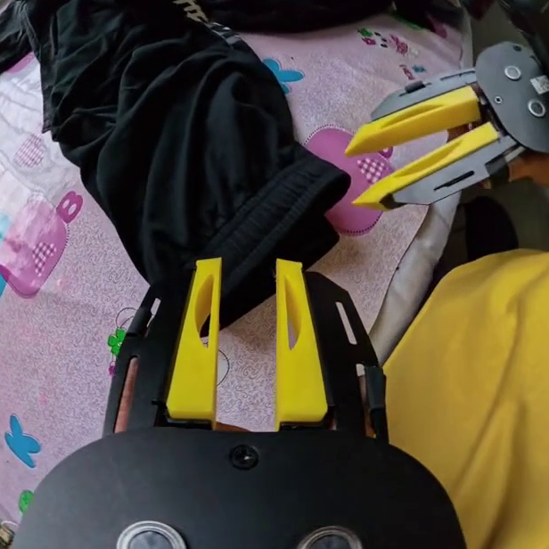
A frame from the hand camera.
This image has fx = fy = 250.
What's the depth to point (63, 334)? 0.265m.
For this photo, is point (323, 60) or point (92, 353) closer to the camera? Point (92, 353).
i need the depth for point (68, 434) 0.245m.
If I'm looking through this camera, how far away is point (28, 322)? 0.255m.
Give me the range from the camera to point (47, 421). 0.241m.
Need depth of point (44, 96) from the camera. 0.268m.
